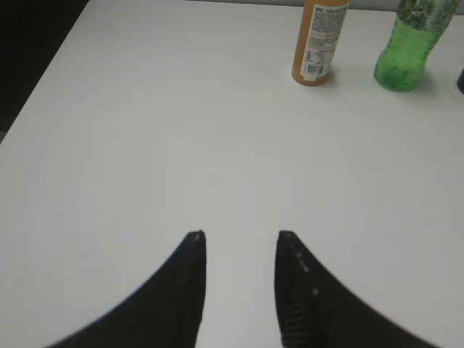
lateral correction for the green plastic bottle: right: 211mm
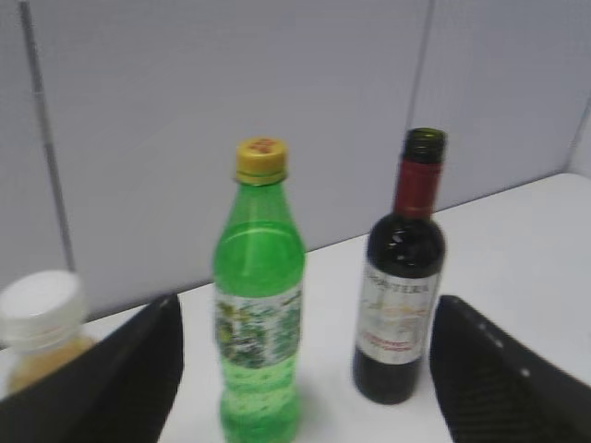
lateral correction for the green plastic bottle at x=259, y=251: left: 25mm
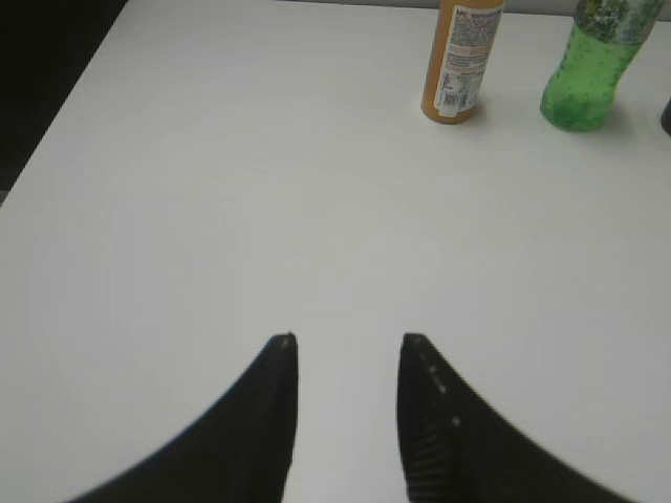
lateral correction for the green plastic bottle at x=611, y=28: right: 211mm
